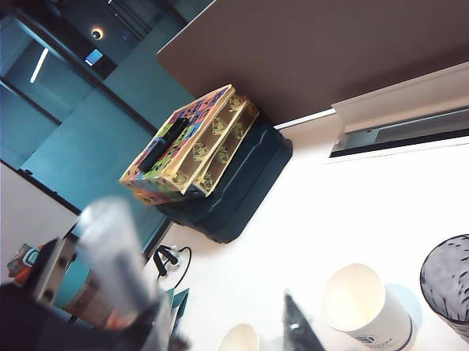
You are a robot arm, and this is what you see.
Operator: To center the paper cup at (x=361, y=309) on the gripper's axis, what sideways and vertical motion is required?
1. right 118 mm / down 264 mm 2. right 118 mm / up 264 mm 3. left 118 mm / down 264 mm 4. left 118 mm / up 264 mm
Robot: 1
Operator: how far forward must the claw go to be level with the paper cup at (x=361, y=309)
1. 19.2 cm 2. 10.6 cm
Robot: 1
